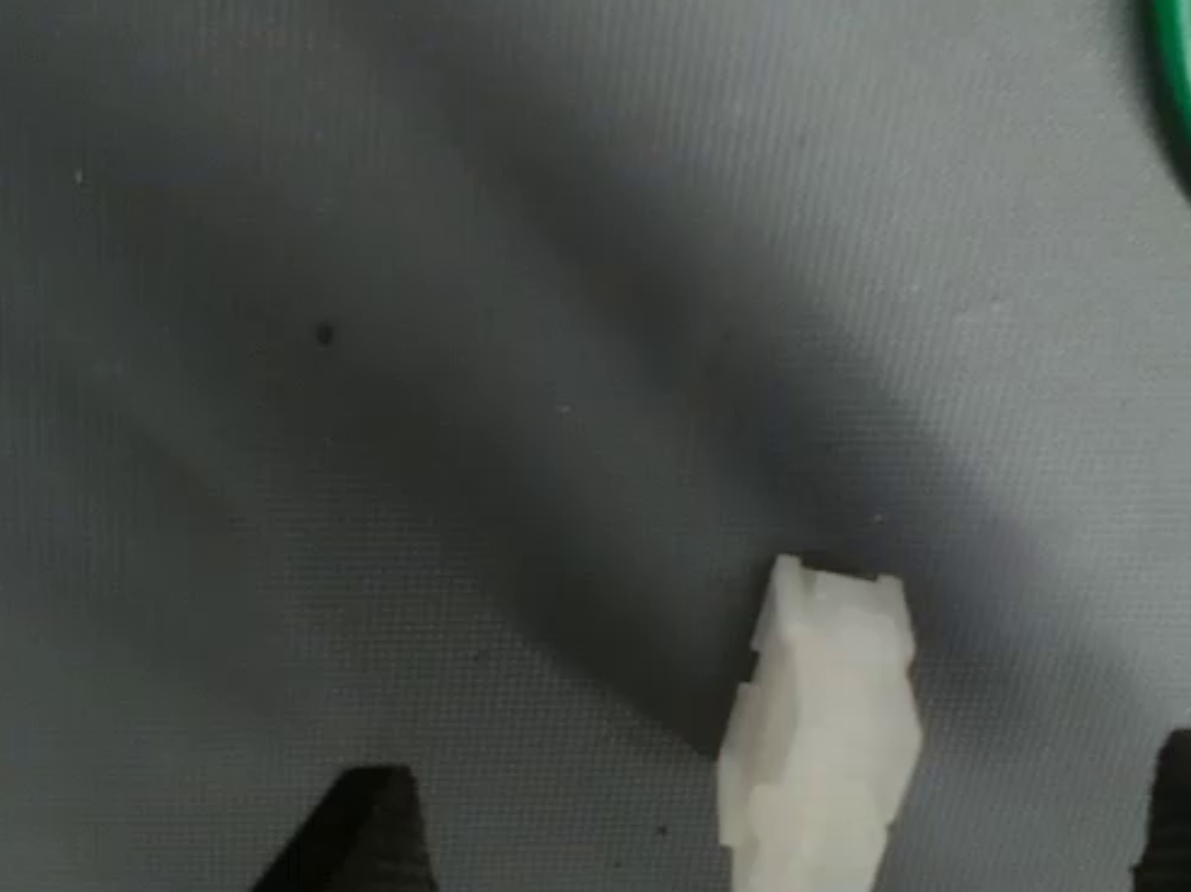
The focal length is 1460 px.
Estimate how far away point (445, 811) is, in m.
0.14
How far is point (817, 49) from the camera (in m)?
0.11
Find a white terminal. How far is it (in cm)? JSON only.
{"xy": [820, 753], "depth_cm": 11.8}
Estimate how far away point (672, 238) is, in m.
0.12
